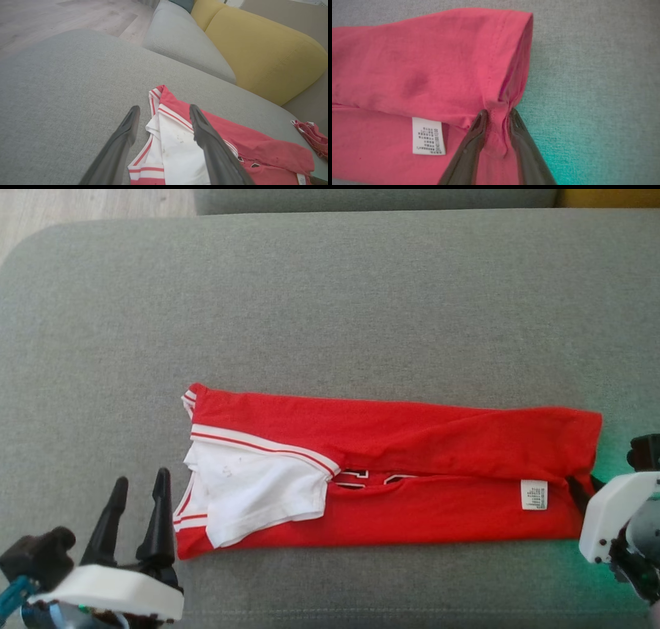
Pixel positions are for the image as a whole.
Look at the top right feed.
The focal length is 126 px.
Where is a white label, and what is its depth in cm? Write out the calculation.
Location: (428, 135)
Edges: (428, 120), (429, 155)
Apparent size = √((429 − 428)² + (155 − 120)²) = 35 px
Real size ≈ 2.7 cm
Depth = focal length × real size / apparent size = 126 × 2.7 / 35 = 9.7 cm
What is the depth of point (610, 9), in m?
0.100
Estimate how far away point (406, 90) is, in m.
0.094
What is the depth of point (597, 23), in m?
0.099
